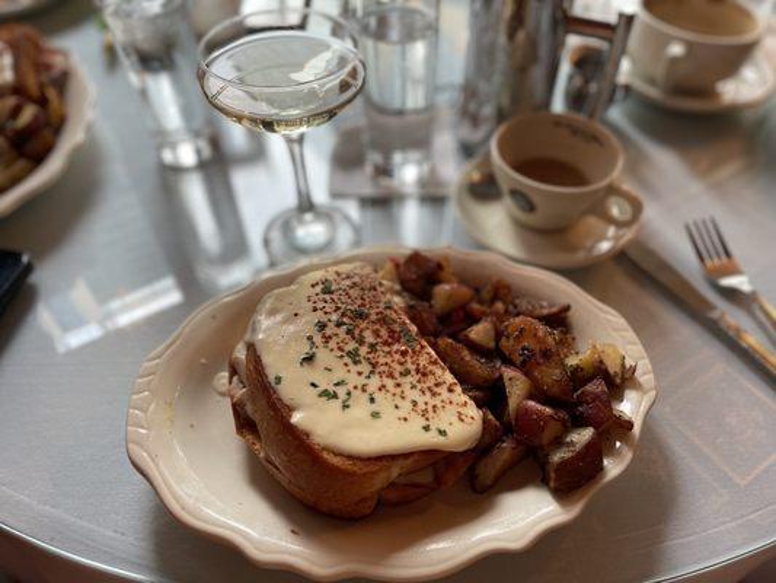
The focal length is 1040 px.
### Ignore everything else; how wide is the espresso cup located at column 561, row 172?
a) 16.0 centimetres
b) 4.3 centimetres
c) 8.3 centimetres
c) 8.3 centimetres

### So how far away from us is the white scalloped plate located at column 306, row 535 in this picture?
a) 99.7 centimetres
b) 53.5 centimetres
b) 53.5 centimetres

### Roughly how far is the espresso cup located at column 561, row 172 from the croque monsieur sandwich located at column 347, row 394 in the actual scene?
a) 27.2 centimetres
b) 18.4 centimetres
a) 27.2 centimetres

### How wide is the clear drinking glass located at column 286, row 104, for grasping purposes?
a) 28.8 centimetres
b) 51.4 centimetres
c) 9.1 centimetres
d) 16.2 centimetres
c) 9.1 centimetres

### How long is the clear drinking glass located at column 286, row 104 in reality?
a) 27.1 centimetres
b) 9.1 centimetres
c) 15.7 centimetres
c) 15.7 centimetres

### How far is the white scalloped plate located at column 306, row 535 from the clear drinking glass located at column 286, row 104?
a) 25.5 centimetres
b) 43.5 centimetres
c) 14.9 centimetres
a) 25.5 centimetres

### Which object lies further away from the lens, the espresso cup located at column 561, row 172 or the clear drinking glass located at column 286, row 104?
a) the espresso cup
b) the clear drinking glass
a) the espresso cup

